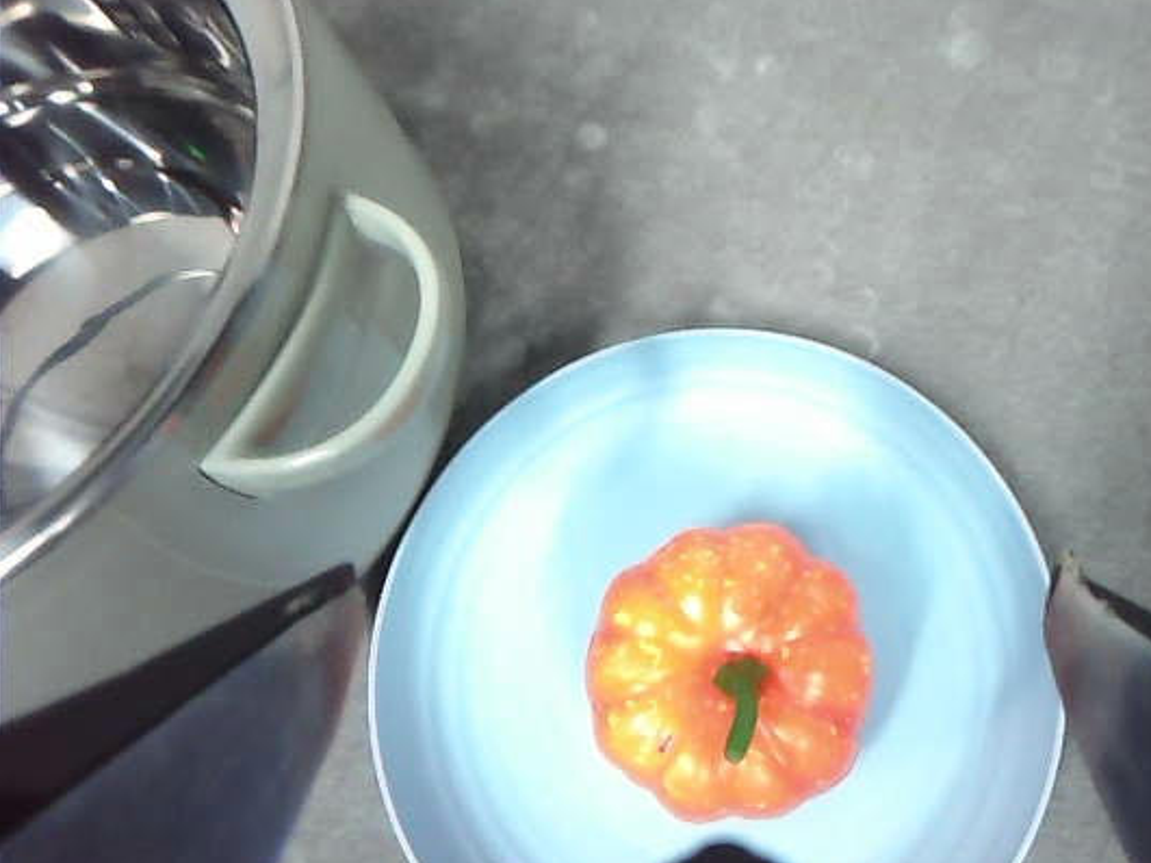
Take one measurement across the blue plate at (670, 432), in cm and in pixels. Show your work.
Real size ≈ 15.5 cm
Opposite edges: (716, 330), (716, 840)
Size in the image = 840 - 330 = 510 px
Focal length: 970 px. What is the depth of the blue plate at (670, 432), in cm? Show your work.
Depth = focal length × real size / size in the image = 970 × 15.5 / 510 = 29.5 cm
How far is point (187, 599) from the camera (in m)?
0.24
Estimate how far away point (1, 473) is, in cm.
33.8
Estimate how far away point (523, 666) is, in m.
0.31
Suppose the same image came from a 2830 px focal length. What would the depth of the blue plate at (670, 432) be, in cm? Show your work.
Depth = focal length × real size / size in the image = 2830 × 15.5 / 510 = 86.0 cm
